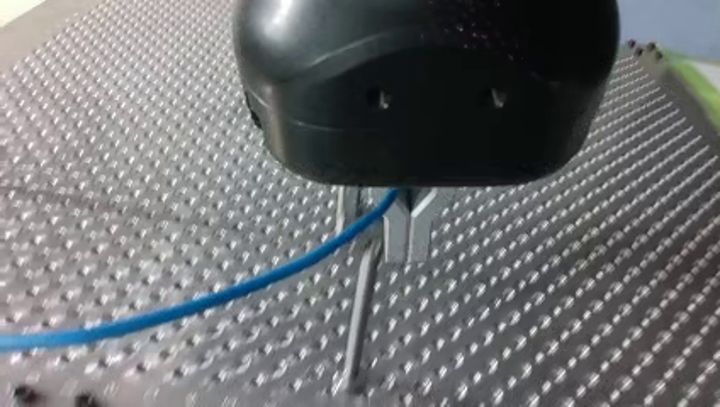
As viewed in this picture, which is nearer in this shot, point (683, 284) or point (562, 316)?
point (562, 316)

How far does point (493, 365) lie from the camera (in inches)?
11.89

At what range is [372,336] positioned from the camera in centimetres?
31.1

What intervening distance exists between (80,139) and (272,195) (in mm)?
169

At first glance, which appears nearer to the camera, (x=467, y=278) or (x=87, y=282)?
(x=87, y=282)

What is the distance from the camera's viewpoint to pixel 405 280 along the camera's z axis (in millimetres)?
346

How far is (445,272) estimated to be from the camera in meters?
0.36

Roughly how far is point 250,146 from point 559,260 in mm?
268

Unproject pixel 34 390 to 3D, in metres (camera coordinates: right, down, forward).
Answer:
(-0.163, 0.087, 0.255)

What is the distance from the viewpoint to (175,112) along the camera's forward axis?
1.555ft

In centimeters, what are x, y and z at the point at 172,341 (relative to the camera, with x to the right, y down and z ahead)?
(-10.7, 7.1, 28.8)

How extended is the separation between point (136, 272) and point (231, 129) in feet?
0.58

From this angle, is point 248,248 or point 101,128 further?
point 101,128

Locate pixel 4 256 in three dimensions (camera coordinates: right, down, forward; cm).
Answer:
(-22.2, 2.6, 32.0)

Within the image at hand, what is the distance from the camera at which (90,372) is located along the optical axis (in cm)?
26.8

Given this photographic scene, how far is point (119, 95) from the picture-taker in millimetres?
485

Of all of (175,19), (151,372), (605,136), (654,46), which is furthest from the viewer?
(654,46)

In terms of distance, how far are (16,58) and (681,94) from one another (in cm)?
76.8

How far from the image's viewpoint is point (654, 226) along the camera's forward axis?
1.422ft

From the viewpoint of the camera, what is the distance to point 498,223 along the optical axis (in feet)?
1.33

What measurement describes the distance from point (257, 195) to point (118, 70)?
246 mm

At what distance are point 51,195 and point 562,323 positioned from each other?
0.36m

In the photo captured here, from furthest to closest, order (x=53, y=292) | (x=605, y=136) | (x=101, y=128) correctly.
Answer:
(x=605, y=136) → (x=101, y=128) → (x=53, y=292)
